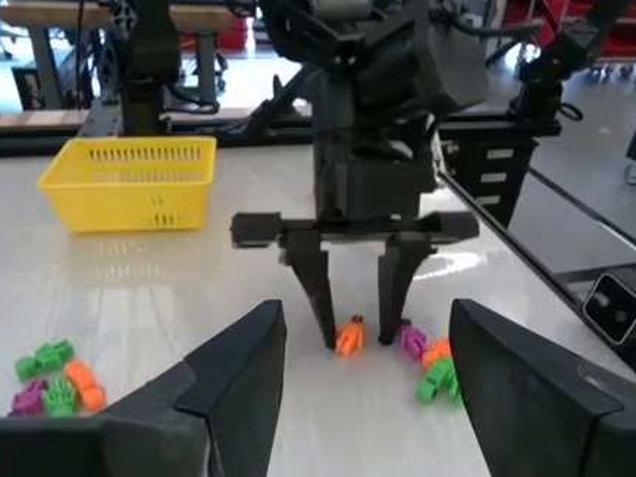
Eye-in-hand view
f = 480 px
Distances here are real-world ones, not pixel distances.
<question>how far apart the point at column 595, row 355 and the point at column 384, row 357
A rough figure will do. Don't use digits.</question>
<answer>Sixteen centimetres.</answer>
<question>How far back from the lens is the point at column 582, row 170? A rough figure will do. Don't use digits.</question>
<answer>Two hundred seventy-three centimetres.</answer>
<question>i need the depth for the point at column 595, row 355
A rough figure will do. Don't use digits.</question>
<answer>Thirty-five centimetres.</answer>
<question>Depth check: is the point at column 384, row 357 in front of the point at column 77, row 376 from the camera's point of view? Write 1 for yes and 0 for no.</question>
<answer>0</answer>
<question>How far back from the lens is the point at column 0, row 47? A rough figure will do. Don't use digits.</question>
<answer>Three hundred sixty centimetres.</answer>
